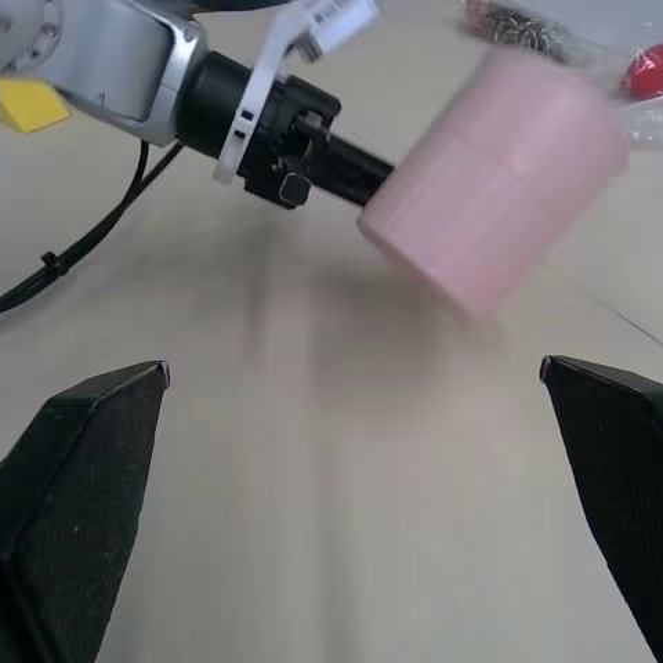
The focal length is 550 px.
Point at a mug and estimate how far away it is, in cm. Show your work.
Pixel: (493, 181)
Edge pixels: (423, 275), (579, 79)
Apparent size = √((579 - 423)² + (275 - 79)²) = 251 px
Physical size ≈ 9.3 cm
Depth = focal length · physical size / apparent size = 550 · 9.3 / 251 = 20.4 cm
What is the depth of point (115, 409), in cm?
7.9
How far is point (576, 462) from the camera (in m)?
0.09
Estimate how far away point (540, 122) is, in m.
0.20
